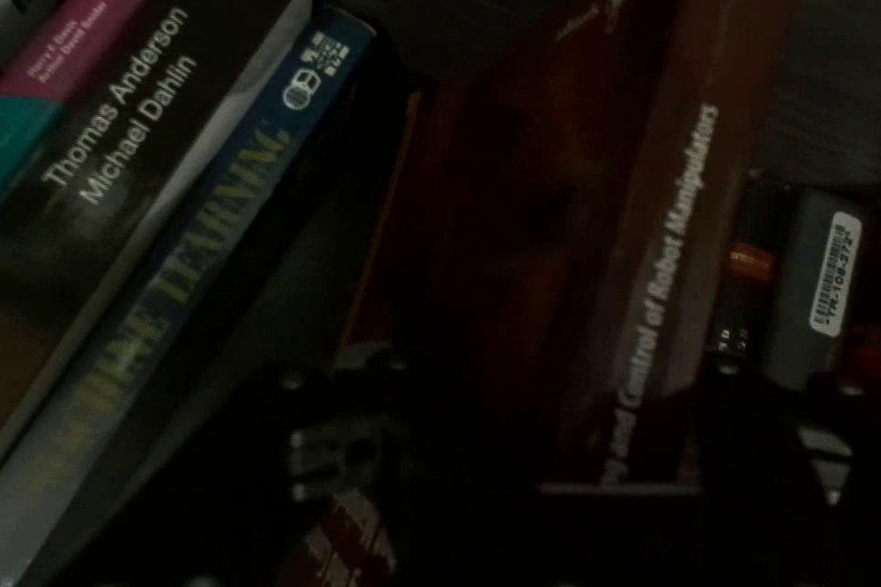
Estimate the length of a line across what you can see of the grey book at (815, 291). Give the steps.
Physical size ≈ 2.8 cm
Endpoints: (777, 283), (850, 299)
Apparent size = √((850 - 777)² + (299 - 283)²) = 75 px
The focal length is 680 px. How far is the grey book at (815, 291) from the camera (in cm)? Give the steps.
Distance = focal length · physical size / apparent size = 680 · 2.8 / 75 = 25.4 cm
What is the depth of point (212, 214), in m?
0.203
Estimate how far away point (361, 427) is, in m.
0.116
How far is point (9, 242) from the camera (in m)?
0.179
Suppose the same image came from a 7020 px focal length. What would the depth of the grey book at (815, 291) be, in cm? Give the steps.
Distance = focal length · physical size / apparent size = 7020 · 2.8 / 75 = 262.1 cm
